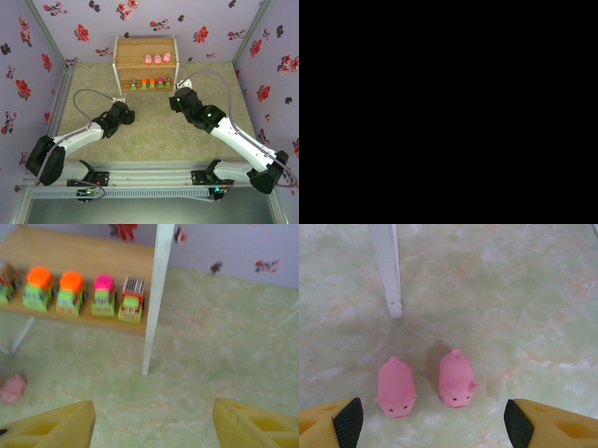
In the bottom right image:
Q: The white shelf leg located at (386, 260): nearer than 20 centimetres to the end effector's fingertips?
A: Yes.
